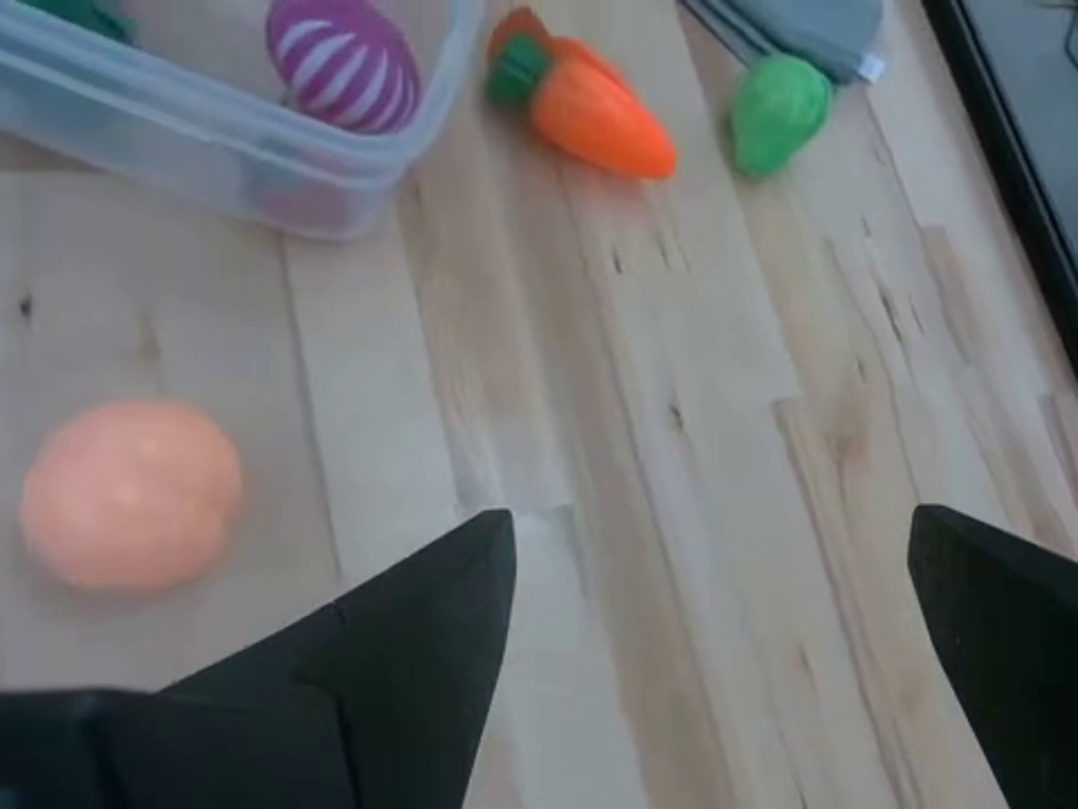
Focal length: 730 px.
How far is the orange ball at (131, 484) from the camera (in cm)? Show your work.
Physical size ~ 5.2 cm
Edges: (131, 401), (131, 592)
Apparent size = 592 - 401 = 191 px
Distance from the camera = focal length * physical size / apparent size = 730 * 5.2 / 191 = 19.9 cm
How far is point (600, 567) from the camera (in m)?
0.286
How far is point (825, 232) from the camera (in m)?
0.403
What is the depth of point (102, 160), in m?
0.242
